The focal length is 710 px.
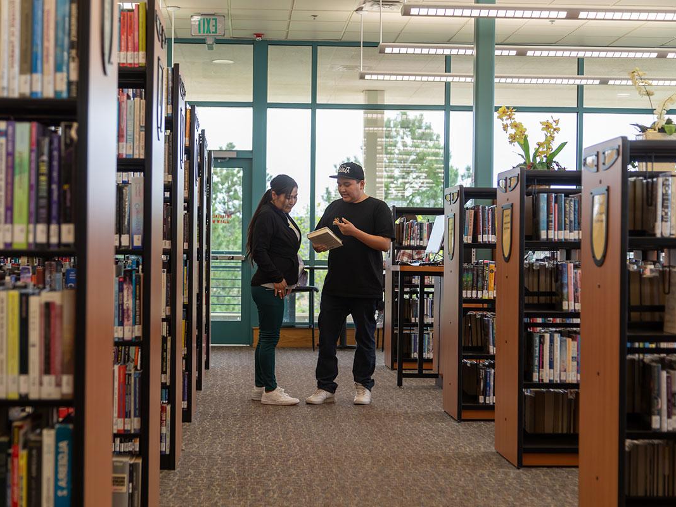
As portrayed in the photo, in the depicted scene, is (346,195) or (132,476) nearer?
(132,476)

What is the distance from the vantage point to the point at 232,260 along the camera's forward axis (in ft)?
30.1

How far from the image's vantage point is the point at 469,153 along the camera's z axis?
374 inches

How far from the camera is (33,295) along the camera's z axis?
1705 millimetres

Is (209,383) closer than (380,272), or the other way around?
(380,272)

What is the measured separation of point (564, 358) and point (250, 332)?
573 centimetres

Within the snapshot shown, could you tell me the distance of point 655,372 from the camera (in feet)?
8.89

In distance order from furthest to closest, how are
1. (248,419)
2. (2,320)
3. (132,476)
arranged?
(248,419), (132,476), (2,320)

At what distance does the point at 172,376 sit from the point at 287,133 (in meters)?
6.23

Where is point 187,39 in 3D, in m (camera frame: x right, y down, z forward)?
(-1.96, -2.77, 9.18)

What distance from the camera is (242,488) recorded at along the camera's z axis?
332cm

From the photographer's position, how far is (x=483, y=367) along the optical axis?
500 cm

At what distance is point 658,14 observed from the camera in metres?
6.47

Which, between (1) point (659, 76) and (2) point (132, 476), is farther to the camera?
(1) point (659, 76)

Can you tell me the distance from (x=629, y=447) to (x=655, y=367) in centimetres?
37

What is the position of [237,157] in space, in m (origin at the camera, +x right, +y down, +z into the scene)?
(-1.31, -1.25, 9.22)

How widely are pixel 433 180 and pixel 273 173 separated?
2120 mm

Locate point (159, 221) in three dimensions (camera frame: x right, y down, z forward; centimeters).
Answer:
(-75, -13, 298)

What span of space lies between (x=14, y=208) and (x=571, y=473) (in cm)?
309

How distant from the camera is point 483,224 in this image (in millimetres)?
5325

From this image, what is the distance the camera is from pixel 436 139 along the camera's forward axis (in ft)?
31.1

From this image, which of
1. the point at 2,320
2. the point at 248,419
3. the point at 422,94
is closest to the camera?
the point at 2,320

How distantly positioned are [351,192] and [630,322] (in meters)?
2.75
